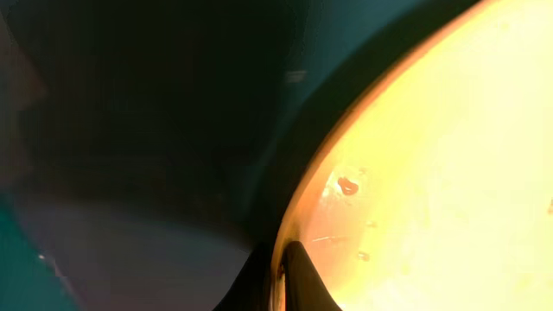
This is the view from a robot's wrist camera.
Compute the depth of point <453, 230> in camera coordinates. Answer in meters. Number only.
0.099
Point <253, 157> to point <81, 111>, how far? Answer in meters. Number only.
0.048
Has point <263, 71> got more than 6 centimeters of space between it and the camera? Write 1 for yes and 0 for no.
1
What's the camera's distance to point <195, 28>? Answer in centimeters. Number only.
6.8
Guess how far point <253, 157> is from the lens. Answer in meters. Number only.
0.083
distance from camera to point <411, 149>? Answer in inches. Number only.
3.3
